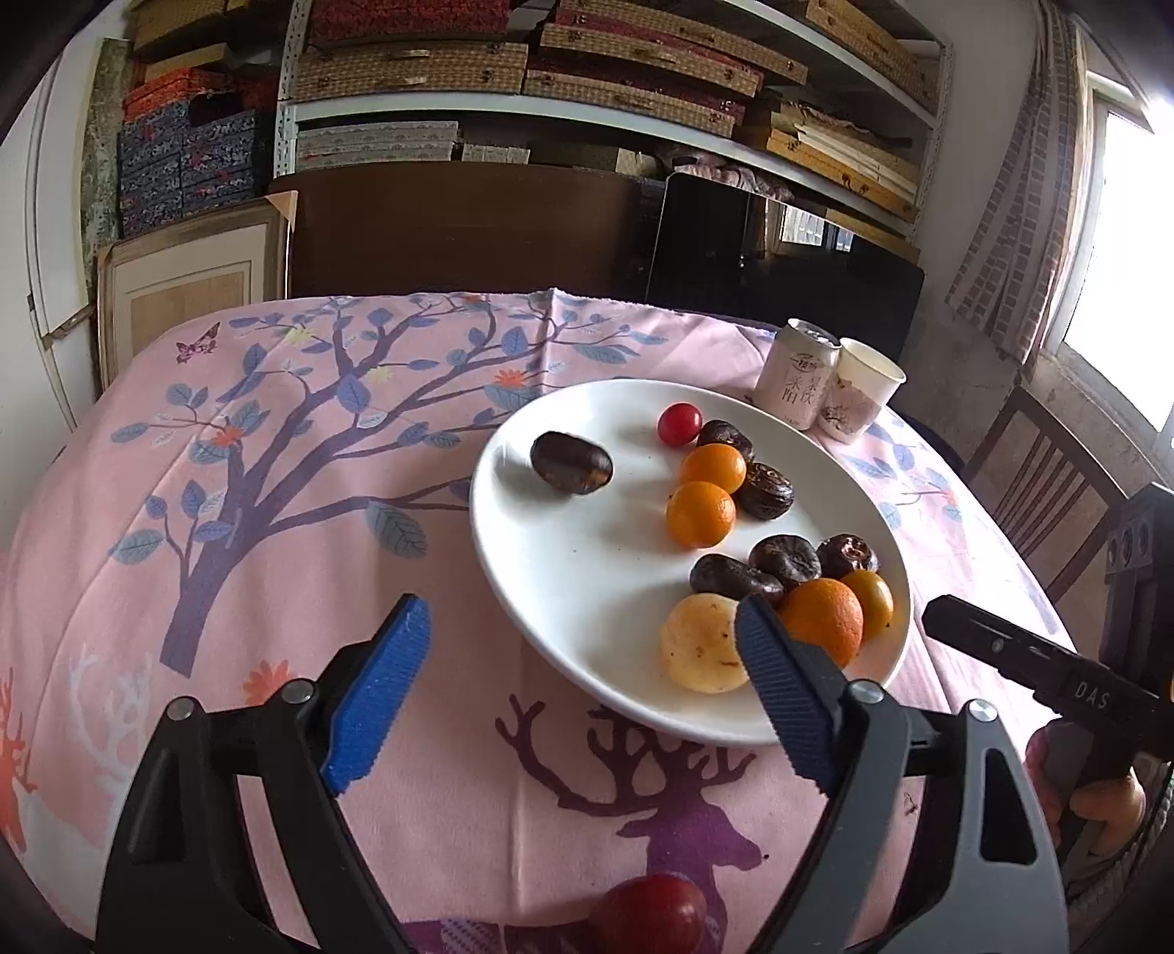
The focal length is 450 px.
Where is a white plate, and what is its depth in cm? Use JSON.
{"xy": [588, 574], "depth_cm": 22.1}
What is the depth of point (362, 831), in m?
0.114
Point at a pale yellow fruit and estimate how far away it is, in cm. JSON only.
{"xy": [698, 654], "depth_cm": 16.0}
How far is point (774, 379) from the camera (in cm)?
36.8
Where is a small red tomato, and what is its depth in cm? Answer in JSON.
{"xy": [679, 425], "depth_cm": 30.1}
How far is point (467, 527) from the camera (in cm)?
23.8
